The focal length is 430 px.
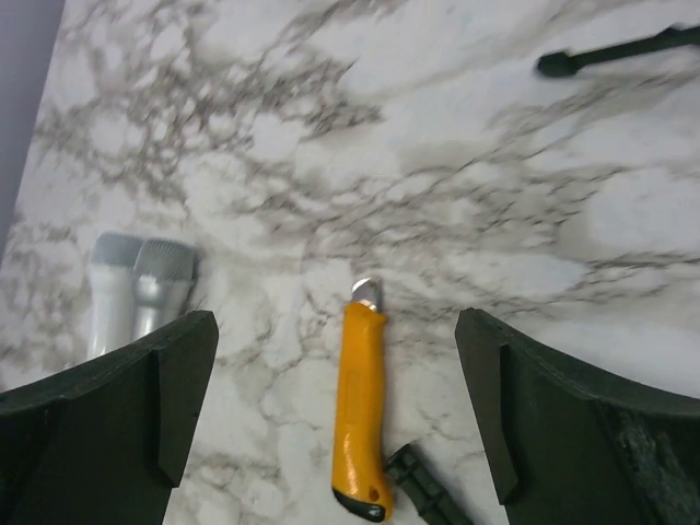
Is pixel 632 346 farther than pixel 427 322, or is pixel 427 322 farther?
pixel 427 322

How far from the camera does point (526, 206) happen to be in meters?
0.243

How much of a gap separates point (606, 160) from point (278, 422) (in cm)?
26.8

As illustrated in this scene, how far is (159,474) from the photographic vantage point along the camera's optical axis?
0.347 ft

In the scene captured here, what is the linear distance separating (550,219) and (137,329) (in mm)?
318

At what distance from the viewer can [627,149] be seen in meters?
0.221

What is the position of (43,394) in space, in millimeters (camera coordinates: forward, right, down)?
(79, -57, 24)

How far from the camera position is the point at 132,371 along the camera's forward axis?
0.094 metres

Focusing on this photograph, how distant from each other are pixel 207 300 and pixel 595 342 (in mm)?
289

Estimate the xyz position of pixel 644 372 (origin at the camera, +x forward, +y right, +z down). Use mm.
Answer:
(205, 141, 52)

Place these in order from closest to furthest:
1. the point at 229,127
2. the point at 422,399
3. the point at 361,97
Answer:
the point at 422,399 < the point at 361,97 < the point at 229,127

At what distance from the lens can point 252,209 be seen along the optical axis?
352 millimetres

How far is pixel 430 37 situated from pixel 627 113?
13.5 cm

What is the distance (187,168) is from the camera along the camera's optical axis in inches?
15.84

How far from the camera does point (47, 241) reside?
0.525m

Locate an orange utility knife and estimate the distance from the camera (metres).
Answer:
[361, 406], 0.257 metres

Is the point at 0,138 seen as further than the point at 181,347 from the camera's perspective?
Yes

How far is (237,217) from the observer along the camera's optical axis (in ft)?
1.180
